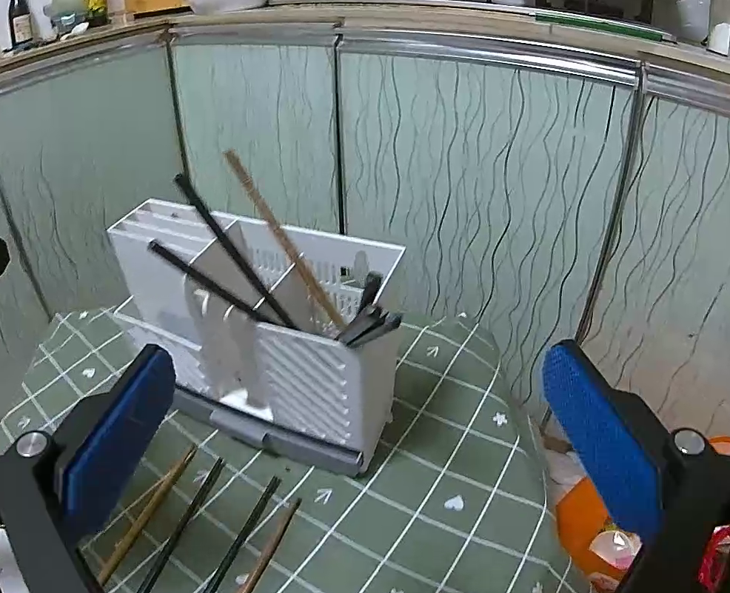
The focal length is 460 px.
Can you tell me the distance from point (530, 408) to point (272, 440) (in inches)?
23.06

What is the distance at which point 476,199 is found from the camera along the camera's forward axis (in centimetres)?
64.6

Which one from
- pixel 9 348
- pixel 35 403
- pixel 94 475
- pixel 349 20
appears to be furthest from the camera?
pixel 9 348

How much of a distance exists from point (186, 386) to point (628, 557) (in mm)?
603

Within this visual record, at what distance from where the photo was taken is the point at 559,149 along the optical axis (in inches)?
21.07

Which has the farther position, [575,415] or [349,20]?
[349,20]

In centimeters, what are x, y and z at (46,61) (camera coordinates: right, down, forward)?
(-59.0, -40.5, 59.9)

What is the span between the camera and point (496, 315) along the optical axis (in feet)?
2.424

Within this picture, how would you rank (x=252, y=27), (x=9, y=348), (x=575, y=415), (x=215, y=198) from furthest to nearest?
(x=215, y=198), (x=9, y=348), (x=252, y=27), (x=575, y=415)

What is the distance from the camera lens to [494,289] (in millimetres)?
715

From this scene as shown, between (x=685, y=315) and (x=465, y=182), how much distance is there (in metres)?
0.387

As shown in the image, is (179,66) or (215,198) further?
(215,198)

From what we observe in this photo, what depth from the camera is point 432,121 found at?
0.615 metres

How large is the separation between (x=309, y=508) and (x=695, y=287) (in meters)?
0.549

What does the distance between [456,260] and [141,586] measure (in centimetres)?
62.5

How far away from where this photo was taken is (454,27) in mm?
519

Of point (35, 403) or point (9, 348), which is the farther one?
point (9, 348)

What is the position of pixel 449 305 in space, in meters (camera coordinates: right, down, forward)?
(0.147, 0.017, 0.783)

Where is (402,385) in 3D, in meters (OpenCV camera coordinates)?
(0.038, 0.090, 0.455)

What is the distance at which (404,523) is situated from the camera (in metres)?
0.340

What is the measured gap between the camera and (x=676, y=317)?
544mm

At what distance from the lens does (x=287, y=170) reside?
0.818 meters

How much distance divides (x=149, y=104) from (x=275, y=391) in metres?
0.801
